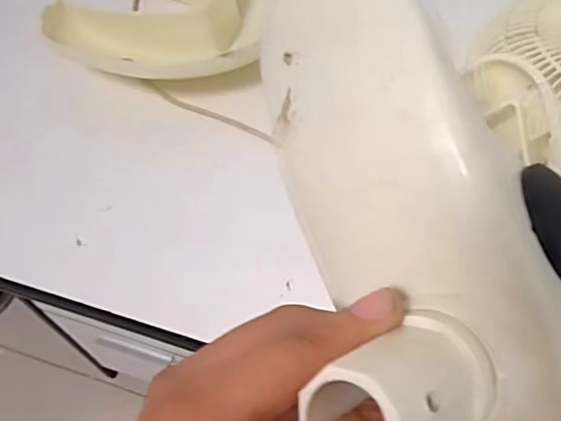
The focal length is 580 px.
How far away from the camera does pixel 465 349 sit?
112 mm

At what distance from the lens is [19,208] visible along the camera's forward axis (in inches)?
18.55

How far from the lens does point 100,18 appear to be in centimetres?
49.9

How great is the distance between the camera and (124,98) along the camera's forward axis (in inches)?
20.21

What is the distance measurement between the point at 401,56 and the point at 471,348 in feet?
0.214

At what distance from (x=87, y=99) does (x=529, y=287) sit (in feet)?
1.470

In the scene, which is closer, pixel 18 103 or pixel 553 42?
pixel 553 42

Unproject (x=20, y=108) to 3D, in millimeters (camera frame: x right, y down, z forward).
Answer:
(-200, -79, 498)

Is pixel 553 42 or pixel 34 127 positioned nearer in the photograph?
pixel 553 42

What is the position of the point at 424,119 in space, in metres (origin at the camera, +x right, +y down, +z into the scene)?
(0.032, -0.020, 0.123)

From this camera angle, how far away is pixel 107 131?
20.21 inches

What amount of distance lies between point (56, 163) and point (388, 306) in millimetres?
424

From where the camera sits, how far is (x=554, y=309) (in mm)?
117

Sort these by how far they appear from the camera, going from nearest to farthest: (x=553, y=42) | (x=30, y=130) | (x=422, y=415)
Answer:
(x=422, y=415), (x=553, y=42), (x=30, y=130)

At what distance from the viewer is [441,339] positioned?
0.372 ft

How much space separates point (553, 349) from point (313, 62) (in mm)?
87

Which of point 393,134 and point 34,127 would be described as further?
point 34,127

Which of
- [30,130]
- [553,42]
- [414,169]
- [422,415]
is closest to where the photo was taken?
[422,415]

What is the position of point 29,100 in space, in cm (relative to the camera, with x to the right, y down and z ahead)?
(-19.6, -8.6, 50.3)

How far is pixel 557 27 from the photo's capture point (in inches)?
15.74

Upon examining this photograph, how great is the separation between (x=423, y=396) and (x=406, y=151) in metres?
0.053

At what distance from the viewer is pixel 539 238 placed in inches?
4.81
